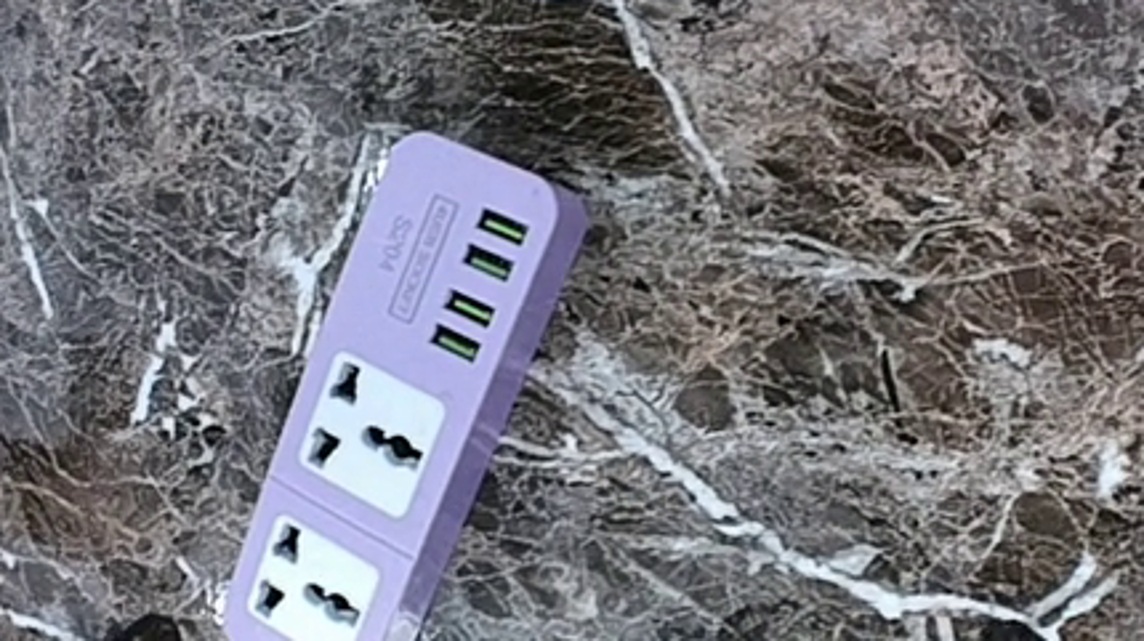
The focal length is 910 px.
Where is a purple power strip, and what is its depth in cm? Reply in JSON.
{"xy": [466, 246], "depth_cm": 22.5}
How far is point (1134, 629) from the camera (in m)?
0.20
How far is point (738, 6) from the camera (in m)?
0.24
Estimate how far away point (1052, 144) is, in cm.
22.3
